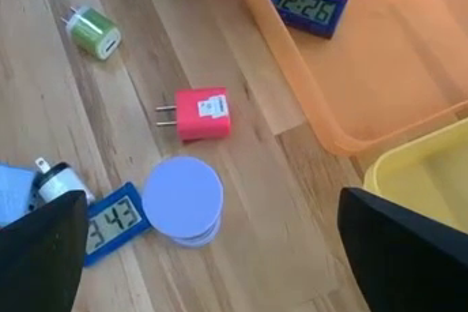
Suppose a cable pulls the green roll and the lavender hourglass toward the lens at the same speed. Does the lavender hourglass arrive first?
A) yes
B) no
A
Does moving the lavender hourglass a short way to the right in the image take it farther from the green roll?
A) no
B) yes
B
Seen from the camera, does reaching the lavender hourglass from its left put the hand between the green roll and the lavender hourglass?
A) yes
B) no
A
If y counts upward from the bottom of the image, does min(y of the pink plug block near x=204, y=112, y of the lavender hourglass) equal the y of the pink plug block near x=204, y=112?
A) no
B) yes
A
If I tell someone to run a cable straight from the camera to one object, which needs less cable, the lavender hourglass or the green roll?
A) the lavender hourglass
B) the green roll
A
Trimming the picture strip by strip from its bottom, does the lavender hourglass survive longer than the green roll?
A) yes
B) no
B
